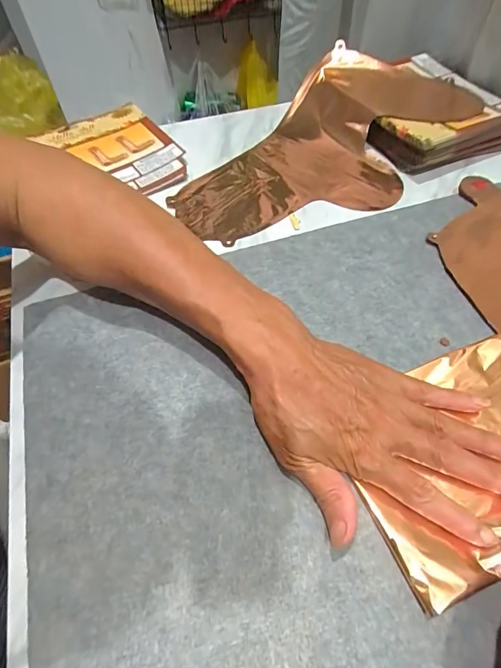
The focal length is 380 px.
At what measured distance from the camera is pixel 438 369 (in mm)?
285

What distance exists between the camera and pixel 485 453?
24.0 centimetres

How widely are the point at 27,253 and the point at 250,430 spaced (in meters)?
0.285

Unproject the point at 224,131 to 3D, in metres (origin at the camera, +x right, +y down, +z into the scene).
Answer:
(-0.034, -0.270, 0.514)

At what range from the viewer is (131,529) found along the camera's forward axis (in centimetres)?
23.6

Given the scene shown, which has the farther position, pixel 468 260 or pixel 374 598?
pixel 468 260

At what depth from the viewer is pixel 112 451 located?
10.35 inches

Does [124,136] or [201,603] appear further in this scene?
[124,136]

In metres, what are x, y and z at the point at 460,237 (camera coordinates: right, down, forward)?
(0.221, -0.101, 0.391)

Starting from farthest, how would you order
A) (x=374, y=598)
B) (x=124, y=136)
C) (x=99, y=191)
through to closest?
(x=124, y=136)
(x=99, y=191)
(x=374, y=598)

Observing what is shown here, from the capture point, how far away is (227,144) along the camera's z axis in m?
0.503

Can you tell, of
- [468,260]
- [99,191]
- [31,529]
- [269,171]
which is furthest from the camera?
[269,171]

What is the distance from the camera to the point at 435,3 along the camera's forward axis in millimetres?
599

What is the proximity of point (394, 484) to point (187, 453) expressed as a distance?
0.137 meters

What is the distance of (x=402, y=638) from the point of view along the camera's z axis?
199mm

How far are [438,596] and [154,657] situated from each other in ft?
0.514

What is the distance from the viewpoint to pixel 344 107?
49.3 centimetres

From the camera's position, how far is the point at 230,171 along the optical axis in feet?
1.511

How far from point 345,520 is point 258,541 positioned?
0.055 metres

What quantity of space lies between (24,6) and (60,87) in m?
0.268

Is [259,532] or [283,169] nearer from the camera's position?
[259,532]

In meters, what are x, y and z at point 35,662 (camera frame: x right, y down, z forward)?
(-0.113, 0.173, 0.199)
